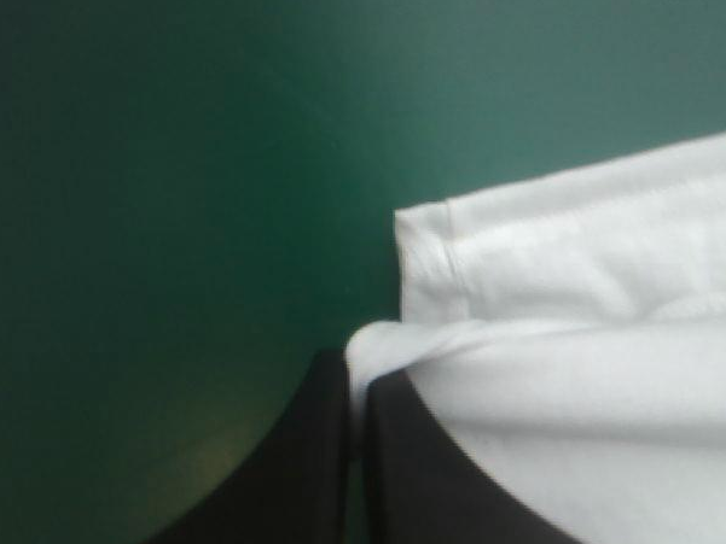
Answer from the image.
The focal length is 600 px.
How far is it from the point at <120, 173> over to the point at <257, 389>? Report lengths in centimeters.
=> 8.4
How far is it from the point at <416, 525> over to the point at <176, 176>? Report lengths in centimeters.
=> 15.4
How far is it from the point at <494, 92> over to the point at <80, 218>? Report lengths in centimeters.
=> 13.9
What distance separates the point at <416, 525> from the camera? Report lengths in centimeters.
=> 6.5
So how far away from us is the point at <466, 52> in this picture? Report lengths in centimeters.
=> 17.8
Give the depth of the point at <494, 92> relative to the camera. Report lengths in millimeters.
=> 176
